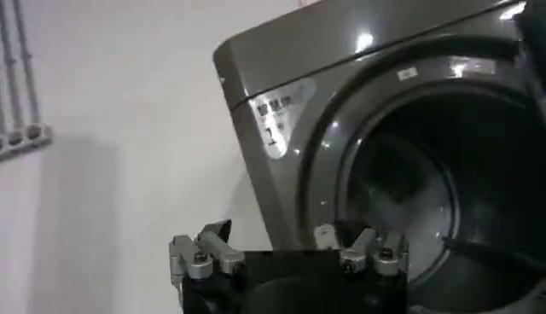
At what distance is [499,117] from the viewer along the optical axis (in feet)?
1.560

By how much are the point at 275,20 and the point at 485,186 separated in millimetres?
490

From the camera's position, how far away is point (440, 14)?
51.0 cm

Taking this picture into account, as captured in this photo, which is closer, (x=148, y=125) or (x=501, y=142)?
(x=501, y=142)

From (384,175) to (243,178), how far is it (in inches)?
25.02

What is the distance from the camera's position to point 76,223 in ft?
3.490

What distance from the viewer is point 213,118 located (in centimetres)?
111.3

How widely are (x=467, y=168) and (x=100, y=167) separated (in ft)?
3.909

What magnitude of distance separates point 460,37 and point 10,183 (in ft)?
5.030

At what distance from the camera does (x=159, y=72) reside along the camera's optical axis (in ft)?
3.803

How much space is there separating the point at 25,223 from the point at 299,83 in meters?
1.216

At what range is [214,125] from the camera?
3.633 feet

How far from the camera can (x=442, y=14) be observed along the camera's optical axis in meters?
0.510

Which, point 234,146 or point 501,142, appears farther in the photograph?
point 234,146

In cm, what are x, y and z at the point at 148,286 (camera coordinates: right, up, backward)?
(-45.5, -45.4, -101.3)

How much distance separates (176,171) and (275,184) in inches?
28.22

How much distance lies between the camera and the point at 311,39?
514 mm

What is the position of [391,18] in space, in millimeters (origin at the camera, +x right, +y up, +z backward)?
(216, 261, -514)

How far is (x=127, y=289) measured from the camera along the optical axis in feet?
3.320

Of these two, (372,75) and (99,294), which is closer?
(372,75)

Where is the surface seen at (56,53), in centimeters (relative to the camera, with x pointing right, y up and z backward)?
(-93.4, 46.2, -120.2)
